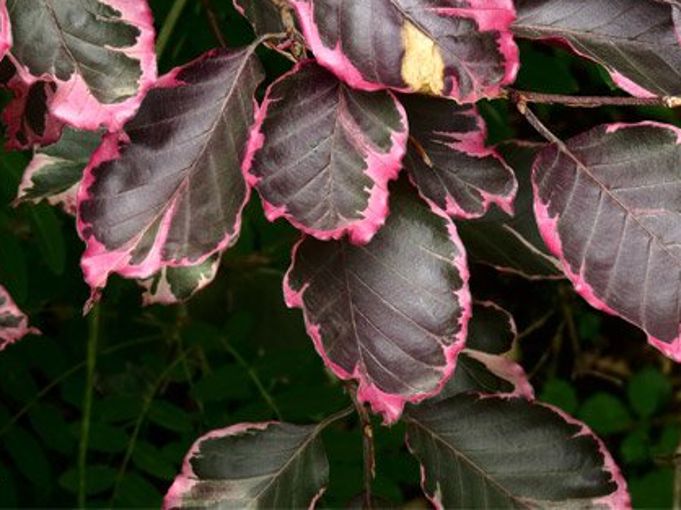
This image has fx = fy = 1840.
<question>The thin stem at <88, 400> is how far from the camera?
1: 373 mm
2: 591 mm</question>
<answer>2</answer>
